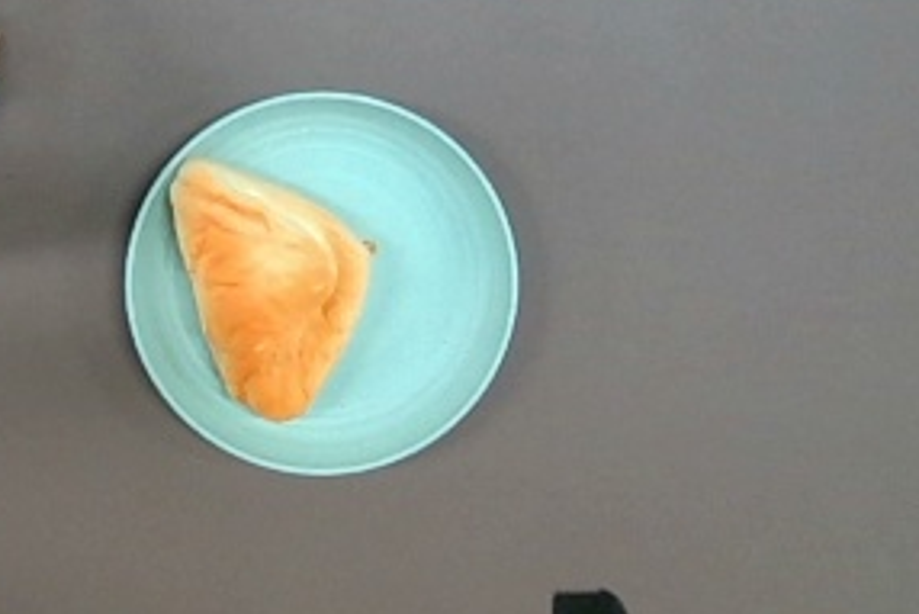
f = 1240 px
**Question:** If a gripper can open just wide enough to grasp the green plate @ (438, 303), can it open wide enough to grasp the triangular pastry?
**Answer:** yes

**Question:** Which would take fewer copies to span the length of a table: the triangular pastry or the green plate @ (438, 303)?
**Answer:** the green plate

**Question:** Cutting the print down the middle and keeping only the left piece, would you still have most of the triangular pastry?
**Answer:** yes

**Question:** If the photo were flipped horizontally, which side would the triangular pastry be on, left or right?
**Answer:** right

